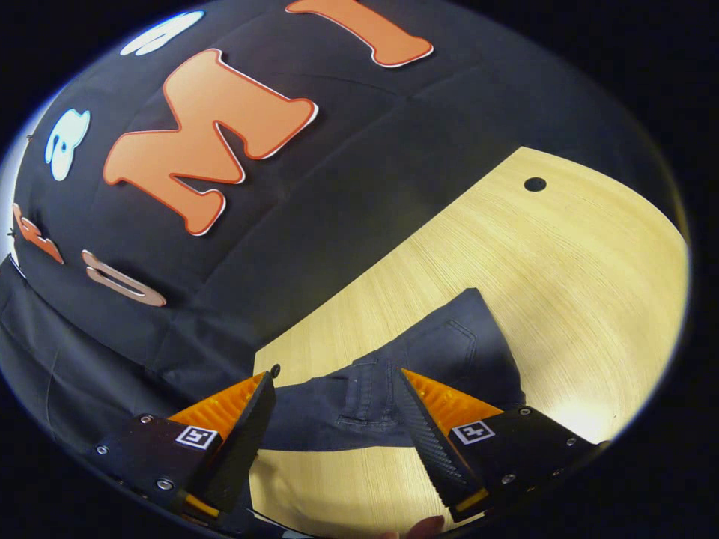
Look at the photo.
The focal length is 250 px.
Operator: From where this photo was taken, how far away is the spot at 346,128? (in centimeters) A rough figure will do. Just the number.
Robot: 35
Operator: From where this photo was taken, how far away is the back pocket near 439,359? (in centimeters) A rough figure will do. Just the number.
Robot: 28
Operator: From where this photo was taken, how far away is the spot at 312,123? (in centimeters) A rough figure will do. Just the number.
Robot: 33
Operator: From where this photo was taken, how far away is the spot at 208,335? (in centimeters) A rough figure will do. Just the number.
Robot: 65
